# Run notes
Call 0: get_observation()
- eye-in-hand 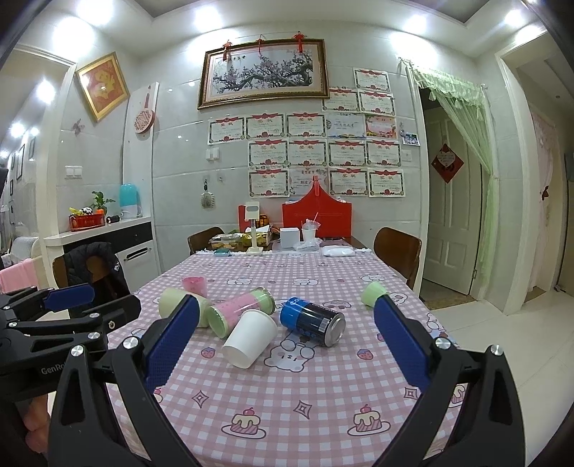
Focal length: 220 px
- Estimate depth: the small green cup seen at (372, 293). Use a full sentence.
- The image puts the small green cup seen at (372, 293) at a depth of 0.47 m.
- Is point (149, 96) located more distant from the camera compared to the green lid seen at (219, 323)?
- yes
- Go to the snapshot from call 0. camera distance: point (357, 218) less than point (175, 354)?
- no
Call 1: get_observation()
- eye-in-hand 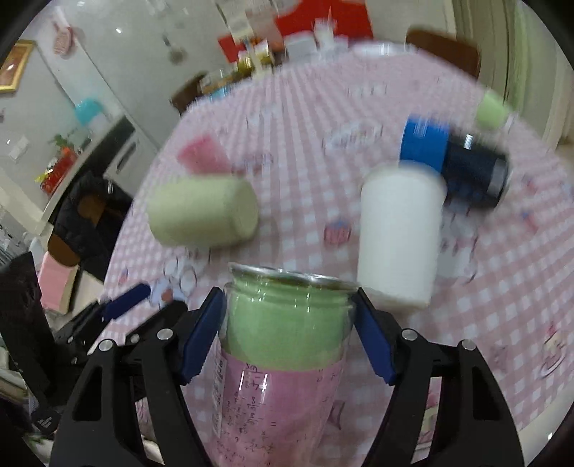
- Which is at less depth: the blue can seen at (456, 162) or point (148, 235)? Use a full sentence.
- In the depth comparison of the blue can seen at (456, 162) and point (148, 235), the closer one is the blue can seen at (456, 162).
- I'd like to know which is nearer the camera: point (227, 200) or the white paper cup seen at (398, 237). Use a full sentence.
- Between point (227, 200) and the white paper cup seen at (398, 237), the one more in the foreground is the white paper cup seen at (398, 237).
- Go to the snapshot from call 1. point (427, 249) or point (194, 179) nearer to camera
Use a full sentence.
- Point (427, 249) and point (194, 179) differ in depth, and the closer of them is point (427, 249).
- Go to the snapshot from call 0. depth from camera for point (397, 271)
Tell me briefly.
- The range from the camera to point (397, 271) is 0.87 m.
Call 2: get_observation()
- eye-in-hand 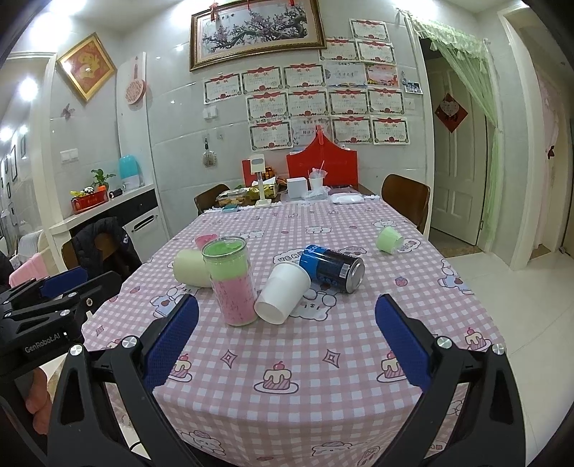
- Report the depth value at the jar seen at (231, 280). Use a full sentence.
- As far as I can tell, the jar seen at (231, 280) is 0.30 m from the camera.
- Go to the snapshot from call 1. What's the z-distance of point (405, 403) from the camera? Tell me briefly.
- In camera coordinates, point (405, 403) has a depth of 0.04 m.
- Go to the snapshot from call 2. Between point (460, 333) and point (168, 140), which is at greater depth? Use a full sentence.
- Comparing how far point (460, 333) and point (168, 140) are from the camera, the farther is point (168, 140).
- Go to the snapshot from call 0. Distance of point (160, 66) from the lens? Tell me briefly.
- The camera's distance to point (160, 66) comes out to 1.34 m.
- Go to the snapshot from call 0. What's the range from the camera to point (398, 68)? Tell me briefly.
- The camera's distance to point (398, 68) comes out to 1.24 m.
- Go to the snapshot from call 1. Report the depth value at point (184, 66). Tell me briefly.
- Point (184, 66) has a depth from the camera of 0.88 m.
